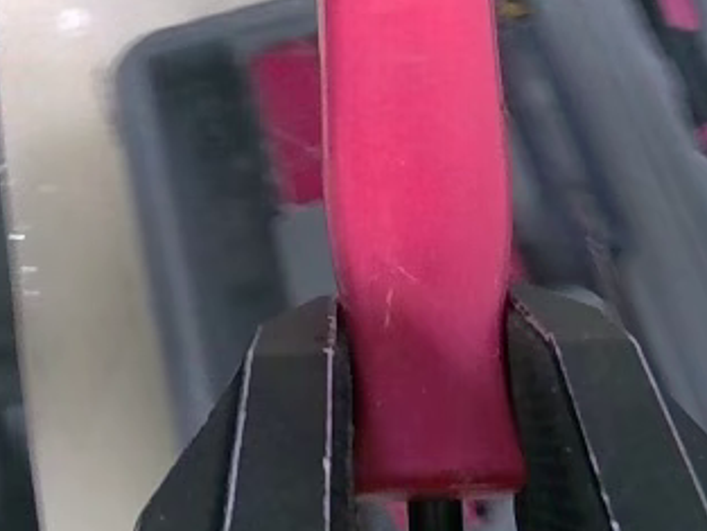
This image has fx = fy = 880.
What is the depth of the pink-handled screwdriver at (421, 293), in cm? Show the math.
True size ~ 1.8 cm
Edges: (340, 300), (506, 287)
Size in pixels = sqrt((506 - 340)**2 + (300 - 287)**2) = 167 px
Distance = focal length * true size / size in pixels = 880 * 1.8 / 167 = 9.5 cm
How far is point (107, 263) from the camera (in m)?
0.22
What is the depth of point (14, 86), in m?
0.24
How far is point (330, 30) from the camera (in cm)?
10.4
